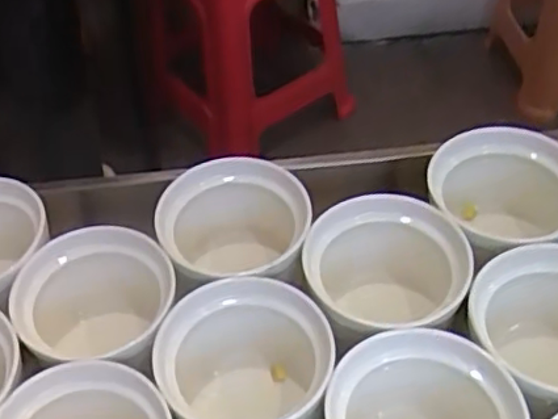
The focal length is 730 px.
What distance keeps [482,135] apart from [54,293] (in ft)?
0.978

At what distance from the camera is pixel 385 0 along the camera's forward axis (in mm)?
1840

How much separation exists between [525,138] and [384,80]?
1237 mm

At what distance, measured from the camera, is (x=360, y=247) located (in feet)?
1.565

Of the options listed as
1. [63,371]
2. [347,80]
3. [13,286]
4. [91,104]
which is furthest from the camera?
[347,80]

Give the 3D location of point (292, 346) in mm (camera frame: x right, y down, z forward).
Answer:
(8, 86, 460)

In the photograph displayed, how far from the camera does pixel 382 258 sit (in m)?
0.487

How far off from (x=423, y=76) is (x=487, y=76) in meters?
0.140

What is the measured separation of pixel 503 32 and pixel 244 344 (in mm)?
1503

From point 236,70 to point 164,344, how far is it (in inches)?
44.06

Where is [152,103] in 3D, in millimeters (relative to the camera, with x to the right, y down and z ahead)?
(-252, -213, 1456)

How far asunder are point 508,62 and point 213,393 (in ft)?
4.635

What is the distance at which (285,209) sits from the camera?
1.668ft

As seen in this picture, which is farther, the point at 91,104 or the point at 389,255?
the point at 91,104

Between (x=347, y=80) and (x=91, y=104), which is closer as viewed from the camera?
(x=91, y=104)

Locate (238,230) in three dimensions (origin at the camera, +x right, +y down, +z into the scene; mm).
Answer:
(-29, 15, 513)

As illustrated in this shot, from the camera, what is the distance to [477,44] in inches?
68.98

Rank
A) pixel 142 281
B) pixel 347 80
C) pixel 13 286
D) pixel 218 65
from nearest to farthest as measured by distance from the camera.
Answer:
1. pixel 13 286
2. pixel 142 281
3. pixel 218 65
4. pixel 347 80

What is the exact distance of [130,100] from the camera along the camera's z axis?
4.623 ft

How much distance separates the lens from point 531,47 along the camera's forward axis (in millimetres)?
1650

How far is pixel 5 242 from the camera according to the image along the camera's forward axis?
1.625 feet

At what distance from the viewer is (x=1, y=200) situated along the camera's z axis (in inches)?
18.99

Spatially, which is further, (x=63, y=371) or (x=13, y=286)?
(x=13, y=286)
